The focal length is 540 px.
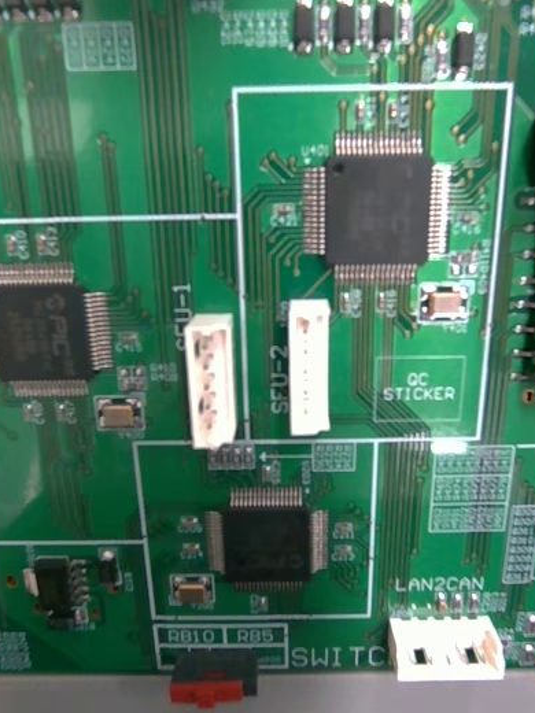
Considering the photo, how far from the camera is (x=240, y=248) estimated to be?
0.052 m

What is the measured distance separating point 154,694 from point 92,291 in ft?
0.172

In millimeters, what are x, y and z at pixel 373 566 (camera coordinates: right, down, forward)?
(12, 24, 62)

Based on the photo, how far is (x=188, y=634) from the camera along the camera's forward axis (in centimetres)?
6.6

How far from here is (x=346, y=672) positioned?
66mm

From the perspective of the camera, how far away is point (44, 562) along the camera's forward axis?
63 mm

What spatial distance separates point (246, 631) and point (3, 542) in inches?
1.20

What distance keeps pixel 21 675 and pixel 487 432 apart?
0.213 feet

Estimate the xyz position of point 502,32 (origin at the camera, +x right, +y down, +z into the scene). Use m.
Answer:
(0.020, -0.028, 0.045)

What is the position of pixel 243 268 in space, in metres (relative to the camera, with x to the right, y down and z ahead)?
(-0.002, -0.009, 0.052)

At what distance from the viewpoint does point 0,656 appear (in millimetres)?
68

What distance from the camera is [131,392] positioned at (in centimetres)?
5.6

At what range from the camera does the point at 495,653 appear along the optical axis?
0.059 m

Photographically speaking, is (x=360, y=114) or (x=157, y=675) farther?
(x=157, y=675)

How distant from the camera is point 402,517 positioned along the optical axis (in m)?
0.060

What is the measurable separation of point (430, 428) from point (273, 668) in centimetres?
3.7

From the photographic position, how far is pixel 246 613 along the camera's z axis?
64 millimetres

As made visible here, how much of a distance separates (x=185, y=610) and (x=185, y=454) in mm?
21

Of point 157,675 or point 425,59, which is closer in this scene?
point 425,59
